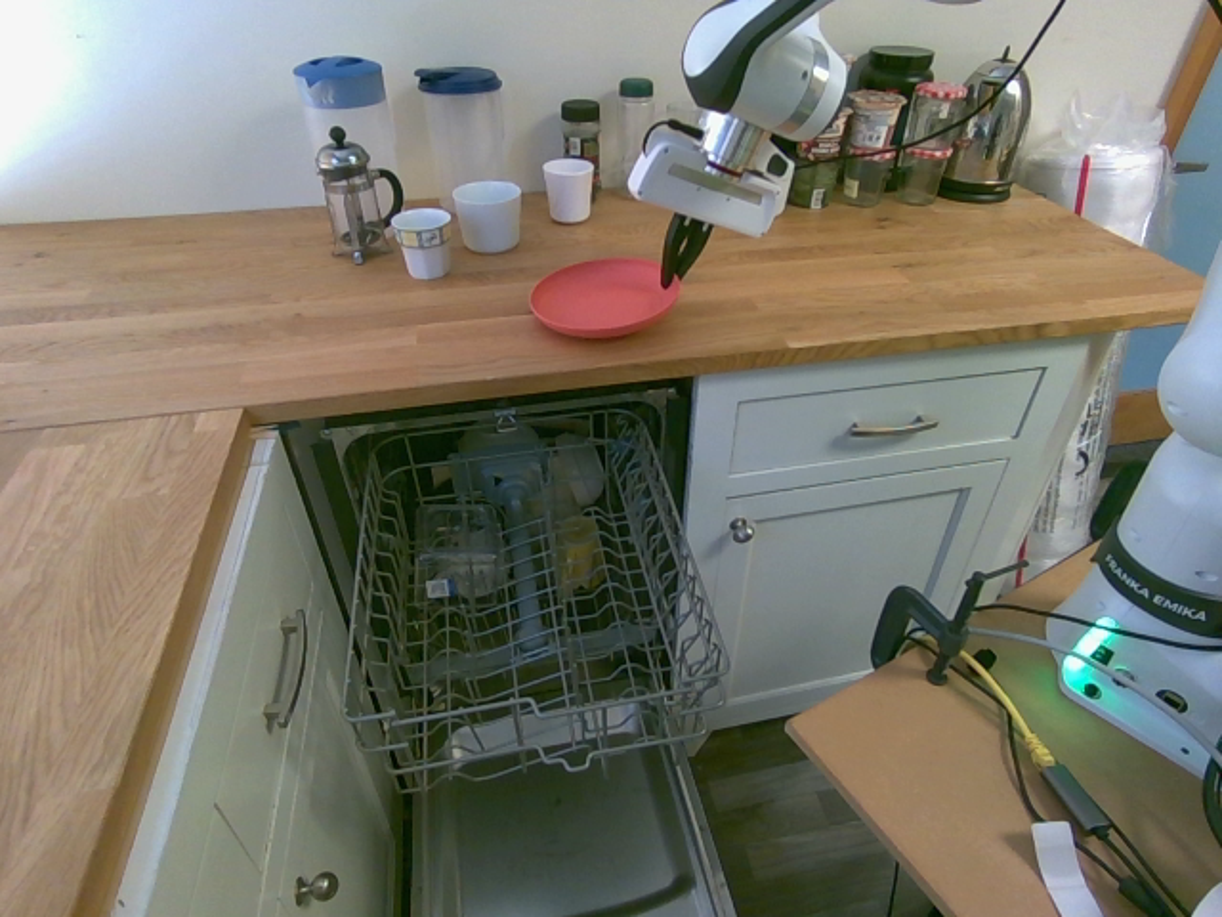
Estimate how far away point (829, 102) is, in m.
0.766
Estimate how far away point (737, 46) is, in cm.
70.0
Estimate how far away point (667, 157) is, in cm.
87.0
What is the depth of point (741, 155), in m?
0.870
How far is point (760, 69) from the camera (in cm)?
72.3
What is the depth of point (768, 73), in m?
0.729
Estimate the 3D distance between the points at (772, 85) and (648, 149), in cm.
17.8
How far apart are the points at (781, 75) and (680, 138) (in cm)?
16.5
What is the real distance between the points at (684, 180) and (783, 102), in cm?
16.7
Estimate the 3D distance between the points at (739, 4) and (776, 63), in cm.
6.4
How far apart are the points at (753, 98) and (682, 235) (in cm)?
22.0
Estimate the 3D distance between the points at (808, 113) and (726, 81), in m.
0.103
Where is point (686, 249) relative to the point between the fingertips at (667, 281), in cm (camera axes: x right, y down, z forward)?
2.2, -3.5, -2.9
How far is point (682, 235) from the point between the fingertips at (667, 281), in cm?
6.8
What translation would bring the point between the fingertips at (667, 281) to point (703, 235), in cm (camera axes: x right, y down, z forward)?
4.4, -5.0, -3.7
